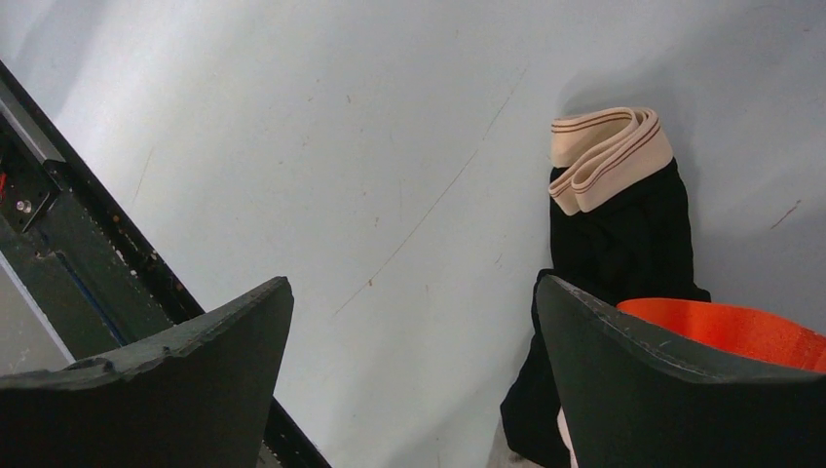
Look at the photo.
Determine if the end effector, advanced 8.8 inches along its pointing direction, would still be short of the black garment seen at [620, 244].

No.

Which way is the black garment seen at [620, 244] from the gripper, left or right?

It's right for the black garment seen at [620, 244].

